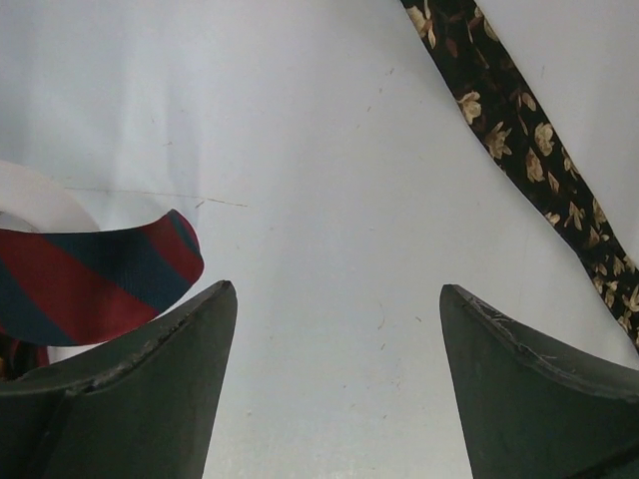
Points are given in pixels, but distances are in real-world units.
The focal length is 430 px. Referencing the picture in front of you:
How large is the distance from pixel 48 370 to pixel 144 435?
0.021 m

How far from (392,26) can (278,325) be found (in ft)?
0.713

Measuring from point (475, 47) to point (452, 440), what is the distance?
33.6cm

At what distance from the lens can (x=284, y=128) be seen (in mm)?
269

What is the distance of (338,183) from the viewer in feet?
0.958

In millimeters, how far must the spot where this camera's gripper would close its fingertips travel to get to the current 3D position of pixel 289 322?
152

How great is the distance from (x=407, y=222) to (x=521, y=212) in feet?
0.414

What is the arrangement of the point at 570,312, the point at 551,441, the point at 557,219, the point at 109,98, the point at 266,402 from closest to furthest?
the point at 551,441 < the point at 109,98 < the point at 266,402 < the point at 557,219 < the point at 570,312

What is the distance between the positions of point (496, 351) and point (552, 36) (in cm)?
36.6

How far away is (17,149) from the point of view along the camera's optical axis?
0.213m

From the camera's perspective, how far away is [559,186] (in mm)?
369

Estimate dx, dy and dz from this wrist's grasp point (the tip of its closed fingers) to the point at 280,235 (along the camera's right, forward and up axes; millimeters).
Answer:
(-31, 131, 21)

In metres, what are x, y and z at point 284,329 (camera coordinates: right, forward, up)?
(-0.024, 0.294, -0.062)

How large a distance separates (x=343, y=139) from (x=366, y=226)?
2.50 inches

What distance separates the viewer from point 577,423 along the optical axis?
0.061 metres

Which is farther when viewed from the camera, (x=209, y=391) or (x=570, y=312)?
(x=570, y=312)

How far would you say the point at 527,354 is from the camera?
3.22 inches

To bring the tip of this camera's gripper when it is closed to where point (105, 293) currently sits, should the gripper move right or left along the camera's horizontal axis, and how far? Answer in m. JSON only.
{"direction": "left", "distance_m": 0.072}

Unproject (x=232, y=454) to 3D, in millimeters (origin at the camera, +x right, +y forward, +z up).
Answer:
(-59, 294, -147)

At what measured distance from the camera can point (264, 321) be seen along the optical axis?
28.6 cm

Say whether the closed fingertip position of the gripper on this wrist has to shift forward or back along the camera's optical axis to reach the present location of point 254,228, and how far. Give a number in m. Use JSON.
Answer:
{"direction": "forward", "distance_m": 0.122}

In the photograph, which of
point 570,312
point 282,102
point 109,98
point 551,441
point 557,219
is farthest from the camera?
point 570,312

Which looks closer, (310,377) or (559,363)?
(559,363)

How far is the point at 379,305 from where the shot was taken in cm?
32.5

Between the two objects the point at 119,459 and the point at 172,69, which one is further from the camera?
the point at 172,69

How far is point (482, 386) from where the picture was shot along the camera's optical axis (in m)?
0.102

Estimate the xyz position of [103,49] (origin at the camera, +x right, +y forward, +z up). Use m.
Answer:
(-0.109, 0.221, 0.096)
